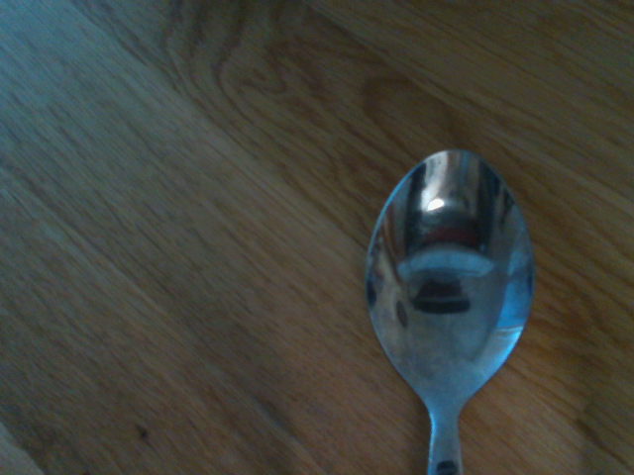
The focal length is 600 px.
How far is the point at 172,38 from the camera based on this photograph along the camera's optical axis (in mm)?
198

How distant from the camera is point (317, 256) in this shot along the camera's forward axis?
0.173 meters

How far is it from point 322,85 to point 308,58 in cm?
1.1

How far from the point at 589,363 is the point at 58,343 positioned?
0.145m

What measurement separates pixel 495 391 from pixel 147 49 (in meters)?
0.149

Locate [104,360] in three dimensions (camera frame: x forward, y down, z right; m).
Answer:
(0.169, 0.036, -0.060)

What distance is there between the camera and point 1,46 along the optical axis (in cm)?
20.2

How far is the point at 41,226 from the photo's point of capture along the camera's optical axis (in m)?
0.182

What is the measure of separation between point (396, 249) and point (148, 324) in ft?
0.242

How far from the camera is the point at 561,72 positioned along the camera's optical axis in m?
0.184

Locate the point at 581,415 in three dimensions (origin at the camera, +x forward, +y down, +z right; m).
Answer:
(0.156, 0.047, 0.068)

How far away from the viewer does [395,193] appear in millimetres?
158

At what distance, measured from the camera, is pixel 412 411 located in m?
0.159

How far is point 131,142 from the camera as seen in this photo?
18.8cm

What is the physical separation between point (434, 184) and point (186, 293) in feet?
0.250

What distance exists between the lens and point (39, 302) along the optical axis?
175 millimetres

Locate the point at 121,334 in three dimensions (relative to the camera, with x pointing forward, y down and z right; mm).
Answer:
(170, 29, -56)

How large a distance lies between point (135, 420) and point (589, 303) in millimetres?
127
